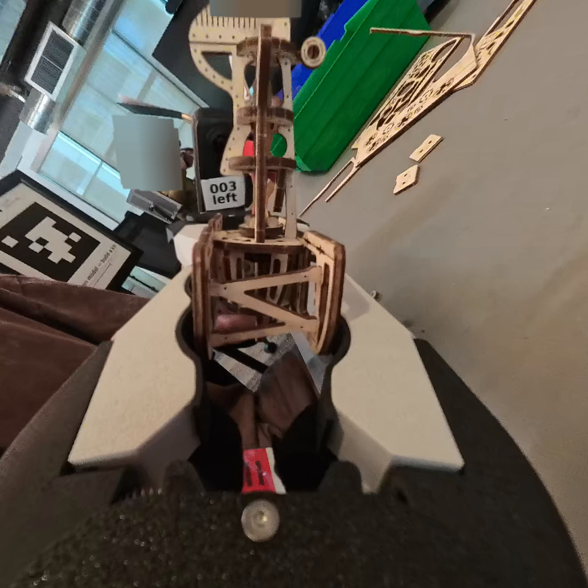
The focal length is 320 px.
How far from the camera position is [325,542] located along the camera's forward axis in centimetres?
4.7

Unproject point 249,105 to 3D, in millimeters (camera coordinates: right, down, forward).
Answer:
(-18, -72, 123)

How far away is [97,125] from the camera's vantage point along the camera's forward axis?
4.53m

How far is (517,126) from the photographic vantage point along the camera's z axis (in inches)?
10.53

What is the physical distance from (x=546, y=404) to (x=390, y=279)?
0.487 ft

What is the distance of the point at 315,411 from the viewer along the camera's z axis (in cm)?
25.9

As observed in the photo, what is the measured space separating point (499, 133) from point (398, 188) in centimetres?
9.4

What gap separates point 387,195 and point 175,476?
1.194 feet

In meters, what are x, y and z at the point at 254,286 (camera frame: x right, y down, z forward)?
(-0.014, -0.002, 0.101)

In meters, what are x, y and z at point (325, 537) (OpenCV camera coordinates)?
(0.004, 0.037, 0.047)

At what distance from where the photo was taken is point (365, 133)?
51.3cm

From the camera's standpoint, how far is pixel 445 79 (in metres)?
0.40

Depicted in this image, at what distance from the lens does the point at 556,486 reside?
0.13 meters

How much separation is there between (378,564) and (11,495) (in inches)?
2.46

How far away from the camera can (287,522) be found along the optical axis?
0.05 m

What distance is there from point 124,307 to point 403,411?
403 millimetres

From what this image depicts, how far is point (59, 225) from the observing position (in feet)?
2.18
